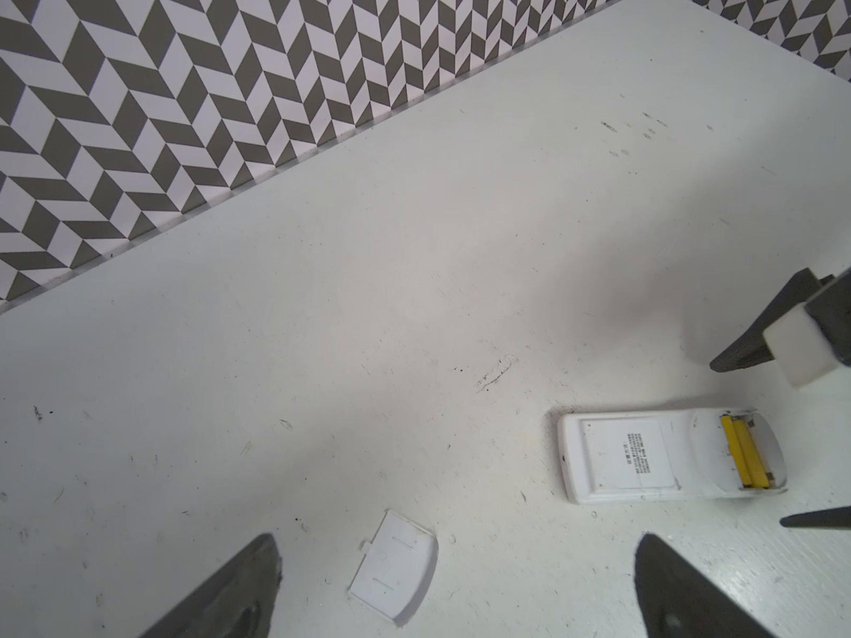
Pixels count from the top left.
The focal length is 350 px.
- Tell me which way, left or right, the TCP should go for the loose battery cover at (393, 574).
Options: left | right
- left
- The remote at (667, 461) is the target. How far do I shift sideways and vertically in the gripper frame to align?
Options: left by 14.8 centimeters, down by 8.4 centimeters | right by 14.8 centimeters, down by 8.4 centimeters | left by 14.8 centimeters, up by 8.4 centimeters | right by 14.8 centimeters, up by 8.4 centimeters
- right by 14.8 centimeters, down by 8.4 centimeters
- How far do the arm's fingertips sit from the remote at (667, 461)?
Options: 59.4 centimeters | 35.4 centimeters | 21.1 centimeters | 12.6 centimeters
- 21.1 centimeters
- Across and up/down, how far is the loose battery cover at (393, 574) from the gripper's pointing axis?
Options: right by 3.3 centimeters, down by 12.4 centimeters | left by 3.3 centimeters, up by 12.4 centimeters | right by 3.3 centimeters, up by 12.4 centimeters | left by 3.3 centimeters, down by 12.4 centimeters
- left by 3.3 centimeters, down by 12.4 centimeters
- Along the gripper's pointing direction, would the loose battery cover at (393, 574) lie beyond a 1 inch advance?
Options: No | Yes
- Yes
